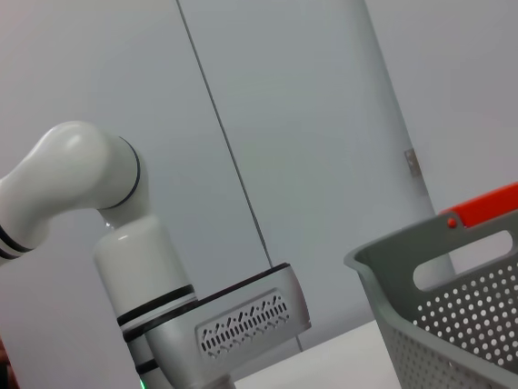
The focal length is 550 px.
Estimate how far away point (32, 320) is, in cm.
78.6
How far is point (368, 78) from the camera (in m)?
0.838
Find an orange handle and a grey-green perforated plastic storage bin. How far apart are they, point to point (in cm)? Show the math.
Orange handle: pixel (501, 202), depth ≈ 53.9 cm
Grey-green perforated plastic storage bin: pixel (468, 354), depth ≈ 32.5 cm
Offset across the image ≈ 14.5 cm
Depth offset = 53.9 - 32.5 = 21.4 cm
Straight-line distance = √(offset across the image² + depth offset²) = √(14.5² + 21.4²) = 25.8 cm
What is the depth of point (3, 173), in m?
0.775
